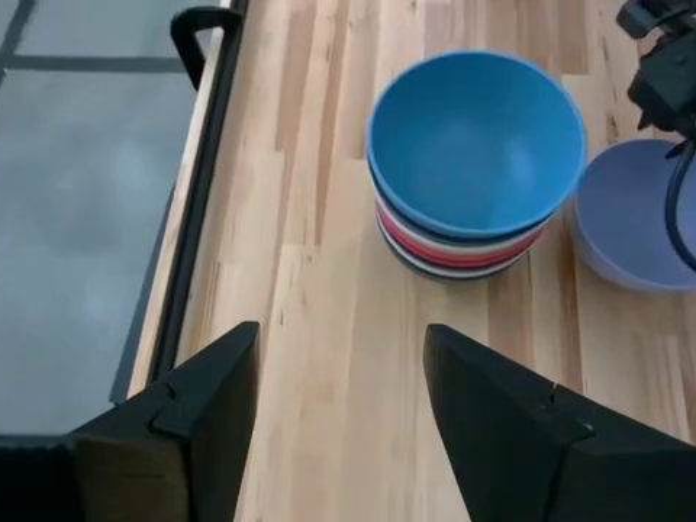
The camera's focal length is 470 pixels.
1. What's the distance to the blue bowl near (476, 141) from the camera position in m? No need to be exact.
0.41 metres
2. What is the distance between the camera and pixel (157, 71) in m? No need to be exact.
1.78 metres
3. At what distance from the camera does pixel (150, 334) appear in m? No need to be exact.
0.49 metres
4. I need the actual distance from pixel (15, 92) to the blue bowl near (476, 141), not the on-screen one. In m, please. No need to be exact.
2.08 metres
5. Find the distance between pixel (15, 92) and the camera. In m, please. No need to be exact.
1.78 metres
